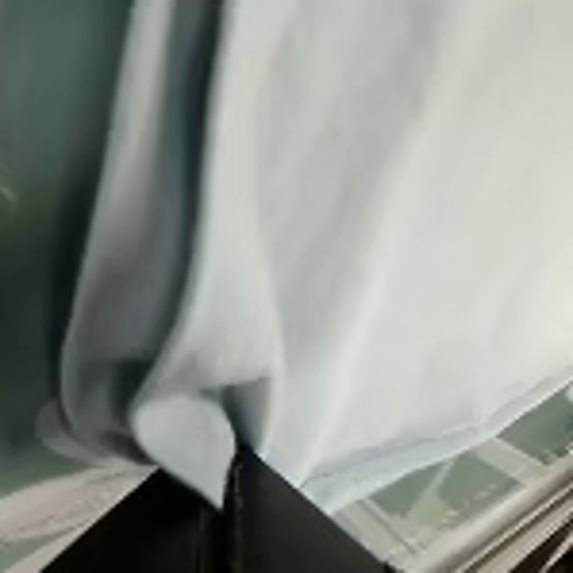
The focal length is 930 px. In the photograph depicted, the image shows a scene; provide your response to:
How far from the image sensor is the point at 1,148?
101 mm

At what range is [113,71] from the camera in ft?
0.344

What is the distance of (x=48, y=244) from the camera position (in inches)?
4.47

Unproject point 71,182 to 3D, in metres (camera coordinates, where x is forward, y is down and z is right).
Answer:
(0.110, -0.012, -0.026)

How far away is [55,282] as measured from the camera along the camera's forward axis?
4.66 inches

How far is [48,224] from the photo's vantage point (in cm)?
11.2

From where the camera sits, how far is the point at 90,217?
11.6cm

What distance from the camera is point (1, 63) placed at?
0.094m

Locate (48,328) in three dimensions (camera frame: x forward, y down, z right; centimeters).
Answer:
(12.2, 0.6, -3.2)

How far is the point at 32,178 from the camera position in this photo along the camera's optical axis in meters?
0.106

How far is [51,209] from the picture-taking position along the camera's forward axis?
0.363ft
